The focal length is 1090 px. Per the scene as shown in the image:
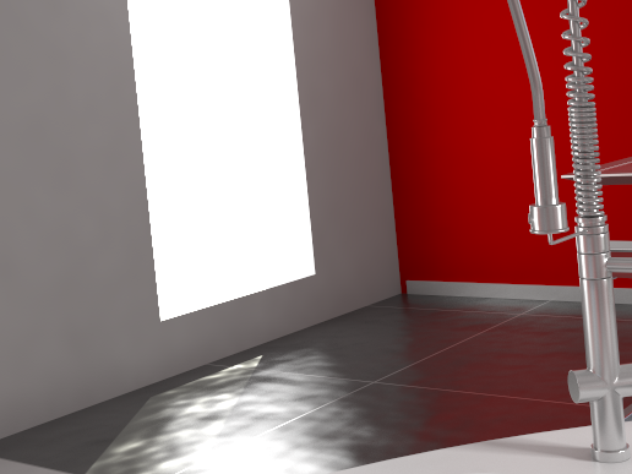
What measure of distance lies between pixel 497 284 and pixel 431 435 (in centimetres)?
266

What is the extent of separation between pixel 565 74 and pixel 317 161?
1574 millimetres

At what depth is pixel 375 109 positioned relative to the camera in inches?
281

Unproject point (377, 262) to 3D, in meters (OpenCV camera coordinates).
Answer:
(0.41, 0.17, 7.17)

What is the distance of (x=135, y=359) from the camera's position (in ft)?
18.1

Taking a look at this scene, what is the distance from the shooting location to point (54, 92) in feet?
16.7

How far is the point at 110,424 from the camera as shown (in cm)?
496

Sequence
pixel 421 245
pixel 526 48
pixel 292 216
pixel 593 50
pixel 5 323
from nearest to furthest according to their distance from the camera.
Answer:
pixel 526 48
pixel 5 323
pixel 593 50
pixel 292 216
pixel 421 245

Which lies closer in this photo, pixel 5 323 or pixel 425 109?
pixel 5 323

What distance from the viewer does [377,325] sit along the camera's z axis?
6.47 meters

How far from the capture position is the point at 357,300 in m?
6.99

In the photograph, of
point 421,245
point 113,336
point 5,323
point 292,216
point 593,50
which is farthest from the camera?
point 421,245

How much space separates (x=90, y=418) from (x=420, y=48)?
3.28 m

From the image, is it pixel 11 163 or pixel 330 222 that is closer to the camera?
pixel 11 163

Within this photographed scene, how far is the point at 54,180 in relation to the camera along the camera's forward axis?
510 cm

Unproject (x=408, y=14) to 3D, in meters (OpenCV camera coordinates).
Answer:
(0.60, -1.45, 6.99)

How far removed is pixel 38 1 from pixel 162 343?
6.04ft

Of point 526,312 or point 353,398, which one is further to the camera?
point 526,312

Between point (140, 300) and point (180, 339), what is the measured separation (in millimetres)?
361

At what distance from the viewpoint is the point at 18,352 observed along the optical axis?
4.96 metres

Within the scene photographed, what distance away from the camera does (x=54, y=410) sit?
512cm

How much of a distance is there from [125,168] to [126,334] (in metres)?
0.83

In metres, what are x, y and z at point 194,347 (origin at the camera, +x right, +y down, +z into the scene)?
(-0.65, 0.58, 5.84)
